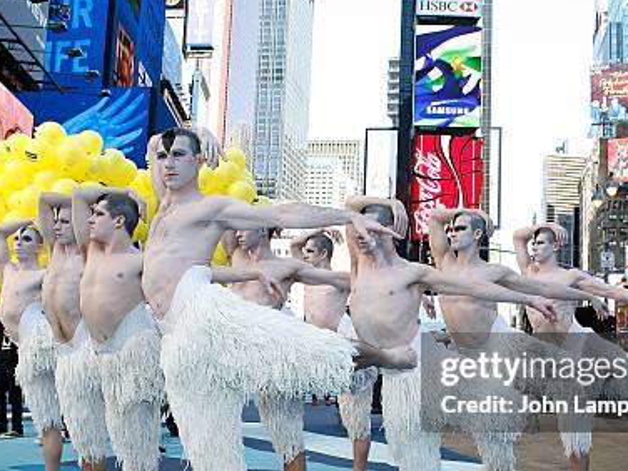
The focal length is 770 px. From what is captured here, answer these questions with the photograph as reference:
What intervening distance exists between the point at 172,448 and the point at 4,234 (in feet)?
12.0

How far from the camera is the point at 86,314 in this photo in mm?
4505

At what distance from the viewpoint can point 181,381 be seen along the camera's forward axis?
3.66 meters

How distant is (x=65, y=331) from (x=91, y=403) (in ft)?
1.81

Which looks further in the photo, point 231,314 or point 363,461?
point 363,461

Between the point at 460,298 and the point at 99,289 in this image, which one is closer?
the point at 99,289

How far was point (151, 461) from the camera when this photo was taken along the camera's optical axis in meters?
4.42

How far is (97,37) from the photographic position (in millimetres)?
35658

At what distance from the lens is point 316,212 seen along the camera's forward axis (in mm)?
3532

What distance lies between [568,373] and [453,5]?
32191 millimetres

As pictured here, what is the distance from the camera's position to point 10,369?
9.35 metres

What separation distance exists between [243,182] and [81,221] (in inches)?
124

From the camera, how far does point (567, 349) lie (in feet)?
19.2

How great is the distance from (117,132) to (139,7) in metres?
12.1

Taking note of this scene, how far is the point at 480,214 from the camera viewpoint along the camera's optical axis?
5.23 metres

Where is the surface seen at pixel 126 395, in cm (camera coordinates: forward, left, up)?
(435, 106, -90)

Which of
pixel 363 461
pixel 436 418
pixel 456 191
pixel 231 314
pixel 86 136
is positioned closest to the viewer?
pixel 231 314

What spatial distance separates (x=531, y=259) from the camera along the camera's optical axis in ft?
20.8

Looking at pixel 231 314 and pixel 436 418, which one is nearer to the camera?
pixel 231 314

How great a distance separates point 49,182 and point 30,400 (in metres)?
2.49

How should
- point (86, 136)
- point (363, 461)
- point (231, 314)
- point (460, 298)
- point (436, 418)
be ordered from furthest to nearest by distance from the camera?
point (86, 136)
point (363, 461)
point (460, 298)
point (436, 418)
point (231, 314)

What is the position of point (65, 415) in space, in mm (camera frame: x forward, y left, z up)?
(5039, 1616, -1172)

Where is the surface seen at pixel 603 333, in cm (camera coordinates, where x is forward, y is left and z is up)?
(1102, -417, -141)
